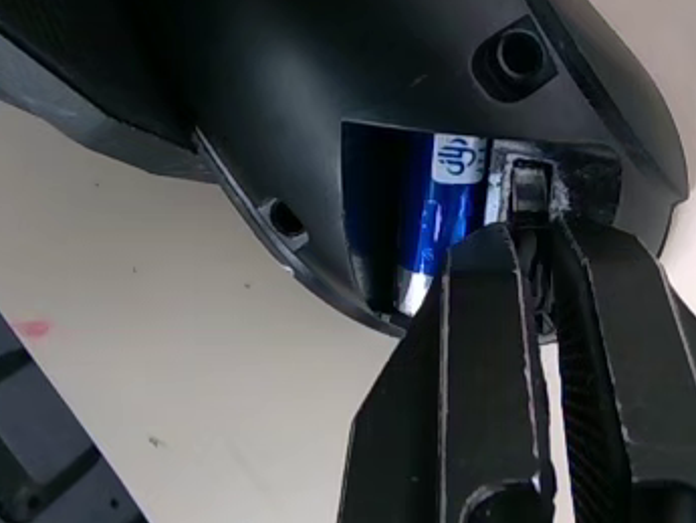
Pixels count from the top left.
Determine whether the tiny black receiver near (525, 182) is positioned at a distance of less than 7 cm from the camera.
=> No
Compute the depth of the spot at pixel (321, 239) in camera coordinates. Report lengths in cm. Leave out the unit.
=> 11.0
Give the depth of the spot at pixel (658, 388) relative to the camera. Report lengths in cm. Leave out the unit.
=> 6.4
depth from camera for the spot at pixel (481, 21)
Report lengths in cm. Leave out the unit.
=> 9.1
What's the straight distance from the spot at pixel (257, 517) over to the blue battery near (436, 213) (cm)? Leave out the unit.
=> 9.3
